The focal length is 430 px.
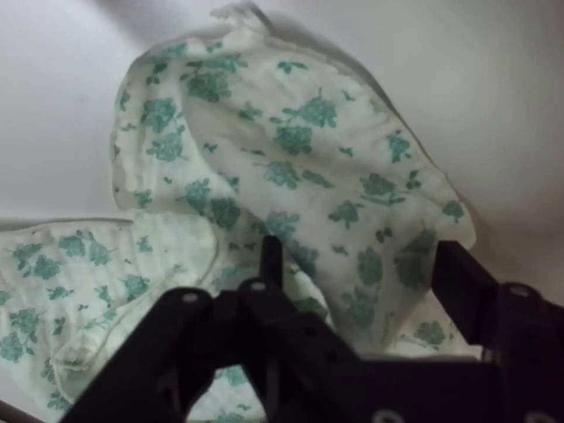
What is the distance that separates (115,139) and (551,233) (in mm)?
187

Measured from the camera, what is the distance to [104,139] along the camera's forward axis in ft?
0.591

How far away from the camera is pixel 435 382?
8.9cm

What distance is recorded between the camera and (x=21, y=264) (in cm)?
20.8

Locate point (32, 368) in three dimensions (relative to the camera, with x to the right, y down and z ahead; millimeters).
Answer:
(-125, 79, 216)

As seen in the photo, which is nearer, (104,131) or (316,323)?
(316,323)

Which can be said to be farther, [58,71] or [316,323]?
[58,71]

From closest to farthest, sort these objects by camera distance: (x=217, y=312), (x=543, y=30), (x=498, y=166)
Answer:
1. (x=217, y=312)
2. (x=543, y=30)
3. (x=498, y=166)

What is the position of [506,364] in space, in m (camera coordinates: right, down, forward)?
(0.044, 0.030, 0.085)

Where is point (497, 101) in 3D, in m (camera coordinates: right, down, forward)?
(0.080, -0.041, 0.160)

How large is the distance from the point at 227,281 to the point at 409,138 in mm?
93

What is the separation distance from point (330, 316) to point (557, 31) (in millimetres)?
124

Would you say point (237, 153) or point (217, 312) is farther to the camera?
point (237, 153)

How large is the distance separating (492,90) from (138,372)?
149 millimetres

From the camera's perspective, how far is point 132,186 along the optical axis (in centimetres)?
18.1

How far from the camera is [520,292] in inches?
4.81

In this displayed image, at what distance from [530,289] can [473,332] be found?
0.073ft

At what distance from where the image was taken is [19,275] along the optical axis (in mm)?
211

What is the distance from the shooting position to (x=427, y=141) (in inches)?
6.72

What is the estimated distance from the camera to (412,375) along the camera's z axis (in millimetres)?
91

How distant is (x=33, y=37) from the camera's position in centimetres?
16.1

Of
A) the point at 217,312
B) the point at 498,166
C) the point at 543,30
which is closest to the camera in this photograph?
the point at 217,312
